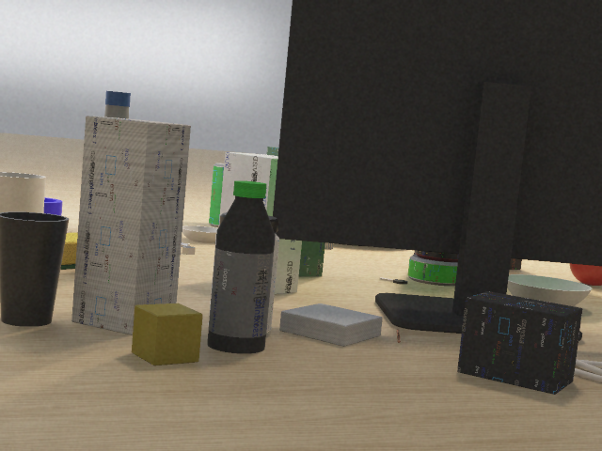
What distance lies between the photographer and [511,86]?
3.440ft

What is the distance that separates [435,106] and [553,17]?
0.17 meters

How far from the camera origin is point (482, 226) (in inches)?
41.92

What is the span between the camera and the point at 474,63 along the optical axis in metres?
1.07

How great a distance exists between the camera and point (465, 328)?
2.774ft

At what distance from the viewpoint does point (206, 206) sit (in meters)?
2.19

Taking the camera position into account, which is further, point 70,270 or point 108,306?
point 70,270

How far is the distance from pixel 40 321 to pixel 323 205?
357 millimetres

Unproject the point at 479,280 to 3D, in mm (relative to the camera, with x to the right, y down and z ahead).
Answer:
(206, 64, 1072)

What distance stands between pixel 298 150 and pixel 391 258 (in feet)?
1.82

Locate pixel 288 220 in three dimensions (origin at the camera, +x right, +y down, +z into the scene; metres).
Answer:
(-0.015, -0.006, 1.075)

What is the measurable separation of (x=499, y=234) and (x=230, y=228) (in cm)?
37.1

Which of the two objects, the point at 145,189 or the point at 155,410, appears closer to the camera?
the point at 155,410

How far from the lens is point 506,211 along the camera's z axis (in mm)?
1065

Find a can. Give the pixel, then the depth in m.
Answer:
(432, 272), 1.339 m

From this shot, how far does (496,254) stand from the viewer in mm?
1070

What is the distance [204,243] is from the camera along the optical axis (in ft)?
5.07

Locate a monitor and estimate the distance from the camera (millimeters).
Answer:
(445, 136), 1077 millimeters

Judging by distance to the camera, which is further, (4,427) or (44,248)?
(44,248)
